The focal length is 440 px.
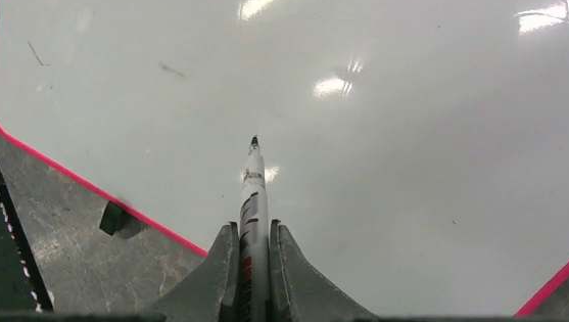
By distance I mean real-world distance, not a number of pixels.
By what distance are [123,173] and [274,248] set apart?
9.42 inches

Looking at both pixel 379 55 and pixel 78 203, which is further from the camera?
pixel 78 203

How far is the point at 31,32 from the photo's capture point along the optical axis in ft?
0.99

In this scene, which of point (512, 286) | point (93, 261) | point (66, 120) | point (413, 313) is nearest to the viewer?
point (512, 286)

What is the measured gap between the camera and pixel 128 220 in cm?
36.3

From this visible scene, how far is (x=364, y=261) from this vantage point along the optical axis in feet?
0.95

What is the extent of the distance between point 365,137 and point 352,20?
0.07 m

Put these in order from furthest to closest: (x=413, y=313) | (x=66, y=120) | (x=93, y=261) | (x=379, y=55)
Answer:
(x=93, y=261) → (x=66, y=120) → (x=413, y=313) → (x=379, y=55)

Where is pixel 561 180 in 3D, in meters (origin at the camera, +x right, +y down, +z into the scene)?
(0.148, 0.011, 0.241)

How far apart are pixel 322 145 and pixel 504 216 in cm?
11.1

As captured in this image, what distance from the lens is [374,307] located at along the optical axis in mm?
301

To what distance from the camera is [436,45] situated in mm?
236

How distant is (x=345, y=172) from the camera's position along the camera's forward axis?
27.3cm

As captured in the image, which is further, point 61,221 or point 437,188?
point 61,221

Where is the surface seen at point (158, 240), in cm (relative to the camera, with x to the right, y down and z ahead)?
(-10.5, 6.6, 36.0)

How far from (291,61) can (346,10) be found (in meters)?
0.04

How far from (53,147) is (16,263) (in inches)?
4.22

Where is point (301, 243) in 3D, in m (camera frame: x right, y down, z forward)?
(0.012, 0.057, 0.299)

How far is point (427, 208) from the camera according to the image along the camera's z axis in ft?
0.87

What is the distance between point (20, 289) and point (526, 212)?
37.3cm

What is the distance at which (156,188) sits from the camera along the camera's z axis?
31.8 centimetres

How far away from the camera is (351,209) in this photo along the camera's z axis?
28.0 cm

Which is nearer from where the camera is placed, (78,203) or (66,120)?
(66,120)
